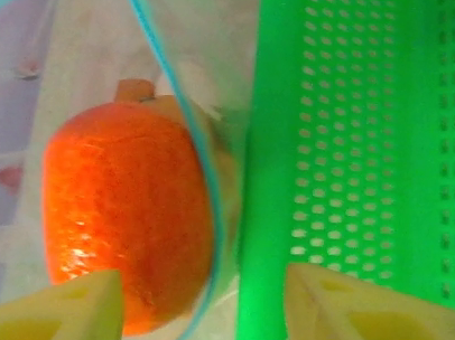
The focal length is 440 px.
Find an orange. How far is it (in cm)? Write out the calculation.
Location: (126, 201)
Endpoints: (114, 103), (139, 332)
Span in the image = √((139 − 114)² + (332 − 103)²) = 230 px
True span ≈ 6.0 cm
Distance from the camera = focal length × true span ÷ span in the image = 440 × 6.0 ÷ 230 = 11.5 cm
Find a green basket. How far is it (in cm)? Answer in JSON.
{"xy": [399, 160], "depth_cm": 22.4}
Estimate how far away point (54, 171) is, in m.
0.114
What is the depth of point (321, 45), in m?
0.207
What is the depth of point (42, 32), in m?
0.734
